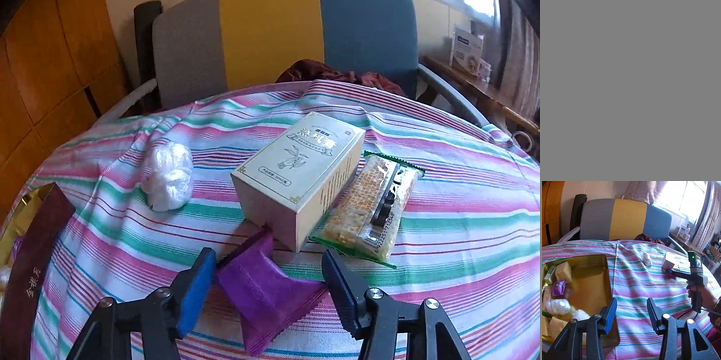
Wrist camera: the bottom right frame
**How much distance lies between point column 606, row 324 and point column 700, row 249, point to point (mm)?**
Best guess: 1957 millimetres.

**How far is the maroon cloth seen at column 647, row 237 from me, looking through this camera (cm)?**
Maybe 72.0 centimetres.

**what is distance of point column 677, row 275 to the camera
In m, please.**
0.269 metres.

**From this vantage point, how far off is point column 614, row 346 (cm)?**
Approximately 12.6 centimetres.

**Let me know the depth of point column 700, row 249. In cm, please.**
Close to 127.3 centimetres.

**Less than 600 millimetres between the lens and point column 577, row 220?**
nope

